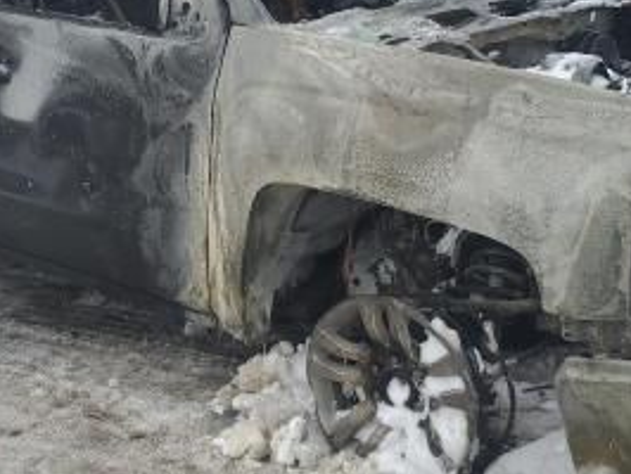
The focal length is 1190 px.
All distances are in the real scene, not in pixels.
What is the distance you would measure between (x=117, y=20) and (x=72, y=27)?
14 centimetres

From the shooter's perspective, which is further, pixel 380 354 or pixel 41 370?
pixel 41 370

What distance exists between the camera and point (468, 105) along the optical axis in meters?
2.90

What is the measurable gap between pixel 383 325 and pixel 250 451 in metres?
0.60

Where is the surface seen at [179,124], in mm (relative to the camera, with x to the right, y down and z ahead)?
(-400, -330, 3462)

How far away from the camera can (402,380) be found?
3399 millimetres

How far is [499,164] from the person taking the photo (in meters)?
2.85

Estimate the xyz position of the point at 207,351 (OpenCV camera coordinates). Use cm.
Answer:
(-39, 41, 437)

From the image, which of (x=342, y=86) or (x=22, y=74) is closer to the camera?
(x=342, y=86)

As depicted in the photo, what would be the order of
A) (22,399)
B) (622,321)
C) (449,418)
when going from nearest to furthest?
(622,321), (449,418), (22,399)

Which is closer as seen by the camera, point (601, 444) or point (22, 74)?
point (601, 444)

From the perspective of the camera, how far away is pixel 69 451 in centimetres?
371

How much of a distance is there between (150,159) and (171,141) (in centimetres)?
11

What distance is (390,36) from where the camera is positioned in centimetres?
325

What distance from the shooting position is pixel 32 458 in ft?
12.1

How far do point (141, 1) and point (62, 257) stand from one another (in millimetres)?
913

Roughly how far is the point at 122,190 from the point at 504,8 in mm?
1413

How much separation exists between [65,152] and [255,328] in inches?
33.0

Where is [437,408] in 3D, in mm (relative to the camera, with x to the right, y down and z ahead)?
(331, 464, 3298)

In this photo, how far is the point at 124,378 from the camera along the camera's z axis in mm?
4192

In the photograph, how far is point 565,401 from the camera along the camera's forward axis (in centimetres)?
282

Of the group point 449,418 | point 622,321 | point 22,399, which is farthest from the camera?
point 22,399

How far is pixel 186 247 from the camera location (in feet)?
11.6
